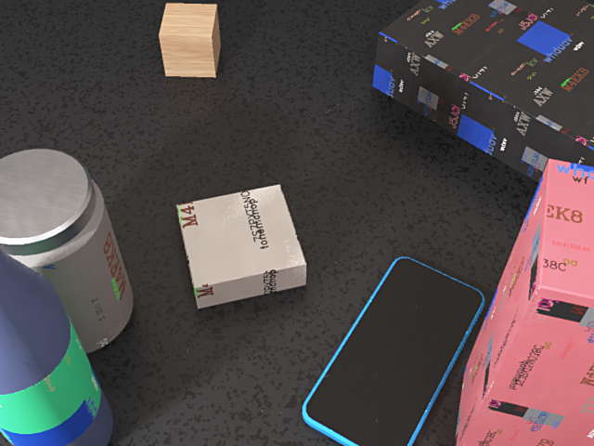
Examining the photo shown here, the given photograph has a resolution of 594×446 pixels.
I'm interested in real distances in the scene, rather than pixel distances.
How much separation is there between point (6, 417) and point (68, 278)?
0.085 m

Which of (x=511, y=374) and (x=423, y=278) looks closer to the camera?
(x=511, y=374)

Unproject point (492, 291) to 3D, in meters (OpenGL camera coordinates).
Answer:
(0.141, -0.049, -0.541)

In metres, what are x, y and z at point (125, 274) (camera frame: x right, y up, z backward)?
(-0.115, -0.035, -0.505)

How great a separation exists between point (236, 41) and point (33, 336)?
42.9cm

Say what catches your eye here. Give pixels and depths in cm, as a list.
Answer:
- cube (190, 40): 64.7 cm
- box (240, 245): 53.0 cm

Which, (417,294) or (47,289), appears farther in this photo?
(417,294)

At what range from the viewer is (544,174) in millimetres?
342

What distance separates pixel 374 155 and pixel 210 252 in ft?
0.575

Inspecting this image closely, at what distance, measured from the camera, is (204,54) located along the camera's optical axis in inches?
25.94

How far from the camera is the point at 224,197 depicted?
55.7cm

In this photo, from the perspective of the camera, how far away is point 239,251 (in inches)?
20.74

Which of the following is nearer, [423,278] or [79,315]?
[79,315]

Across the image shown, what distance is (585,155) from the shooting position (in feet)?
1.816

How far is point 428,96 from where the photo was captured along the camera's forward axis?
24.82 inches

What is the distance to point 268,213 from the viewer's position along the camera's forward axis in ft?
1.797

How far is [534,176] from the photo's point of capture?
1.975 ft

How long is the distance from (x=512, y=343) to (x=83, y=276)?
9.83 inches
